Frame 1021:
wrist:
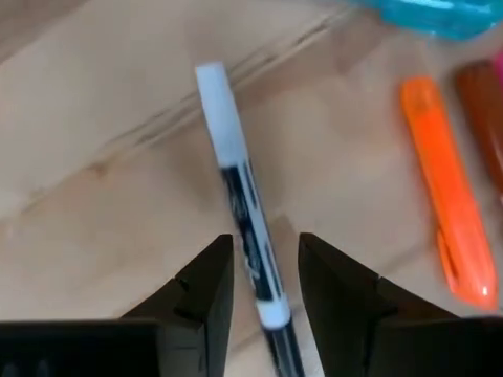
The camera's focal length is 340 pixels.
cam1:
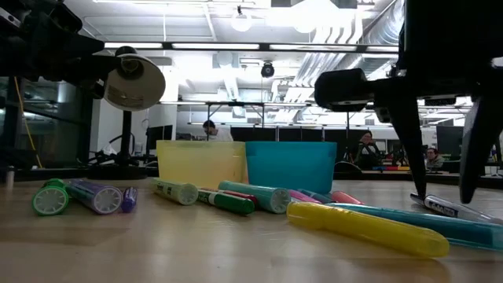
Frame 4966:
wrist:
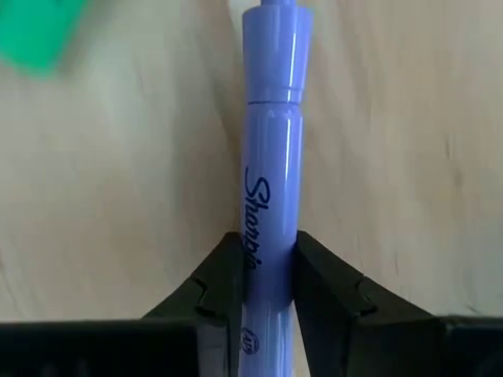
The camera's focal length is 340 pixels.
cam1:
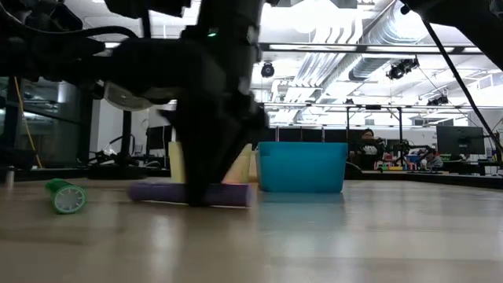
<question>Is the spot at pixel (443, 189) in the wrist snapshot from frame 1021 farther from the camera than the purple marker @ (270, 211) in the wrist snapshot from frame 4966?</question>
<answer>Yep</answer>
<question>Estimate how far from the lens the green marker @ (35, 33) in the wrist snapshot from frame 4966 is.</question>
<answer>0.089 meters</answer>
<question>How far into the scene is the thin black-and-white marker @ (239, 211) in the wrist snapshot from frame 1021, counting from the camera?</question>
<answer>0.110 meters</answer>
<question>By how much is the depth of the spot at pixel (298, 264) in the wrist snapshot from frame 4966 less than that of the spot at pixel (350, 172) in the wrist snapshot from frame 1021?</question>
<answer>0.026 meters</answer>
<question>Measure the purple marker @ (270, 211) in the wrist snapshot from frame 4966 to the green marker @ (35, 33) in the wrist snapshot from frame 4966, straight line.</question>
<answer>0.080 meters</answer>
